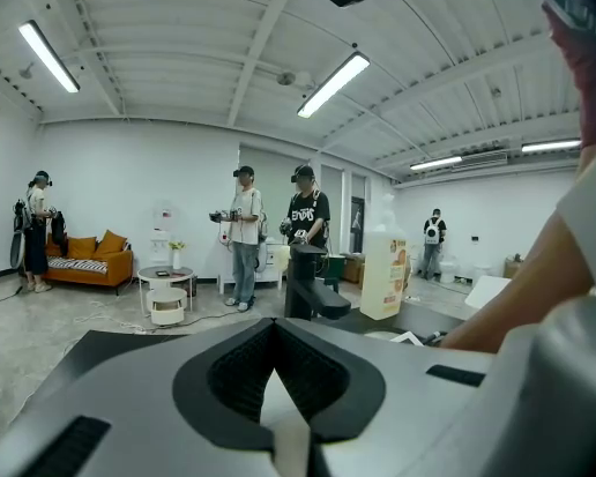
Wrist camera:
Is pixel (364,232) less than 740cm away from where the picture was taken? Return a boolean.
true
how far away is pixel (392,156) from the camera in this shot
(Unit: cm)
Approximately 348.7cm.
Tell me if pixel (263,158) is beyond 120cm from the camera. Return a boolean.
true
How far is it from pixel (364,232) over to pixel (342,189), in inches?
About 50.5in.
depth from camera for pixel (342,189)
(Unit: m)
The camera is 3.858m from pixel (342,189).
